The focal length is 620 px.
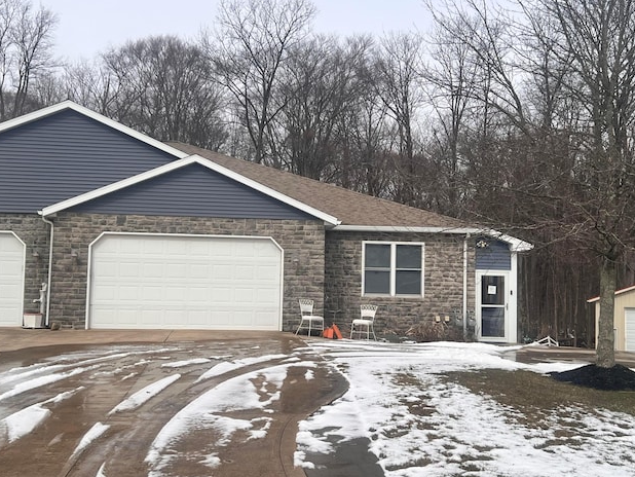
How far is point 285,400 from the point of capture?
7.53 m

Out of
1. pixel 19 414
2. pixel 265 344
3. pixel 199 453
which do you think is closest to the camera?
pixel 199 453

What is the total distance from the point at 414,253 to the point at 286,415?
10735mm

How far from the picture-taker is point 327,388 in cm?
831

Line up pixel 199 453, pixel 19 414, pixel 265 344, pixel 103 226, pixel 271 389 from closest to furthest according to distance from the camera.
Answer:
1. pixel 199 453
2. pixel 19 414
3. pixel 271 389
4. pixel 265 344
5. pixel 103 226

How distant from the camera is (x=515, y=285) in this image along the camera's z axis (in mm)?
17121

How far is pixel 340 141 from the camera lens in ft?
114

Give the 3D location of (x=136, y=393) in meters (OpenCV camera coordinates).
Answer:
(-2.24, 1.91, 7.62)

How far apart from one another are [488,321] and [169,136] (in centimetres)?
2443

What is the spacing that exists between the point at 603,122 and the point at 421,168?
9.14 meters

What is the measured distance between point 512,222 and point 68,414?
690cm

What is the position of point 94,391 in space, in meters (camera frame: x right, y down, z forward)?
(-2.80, 1.91, 7.73)

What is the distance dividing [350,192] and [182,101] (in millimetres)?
20363

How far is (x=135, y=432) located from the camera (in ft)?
19.5

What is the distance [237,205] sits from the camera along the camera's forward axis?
15.5 metres

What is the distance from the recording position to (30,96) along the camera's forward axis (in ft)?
116

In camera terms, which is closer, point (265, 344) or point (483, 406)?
point (483, 406)

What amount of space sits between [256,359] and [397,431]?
16.0ft

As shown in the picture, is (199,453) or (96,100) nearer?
(199,453)

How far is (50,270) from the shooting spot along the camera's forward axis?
14881 millimetres

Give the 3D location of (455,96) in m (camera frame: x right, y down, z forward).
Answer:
(2.72, -2.81, 12.20)

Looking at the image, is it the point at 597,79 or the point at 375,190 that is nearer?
the point at 597,79

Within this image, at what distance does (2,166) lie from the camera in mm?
16054
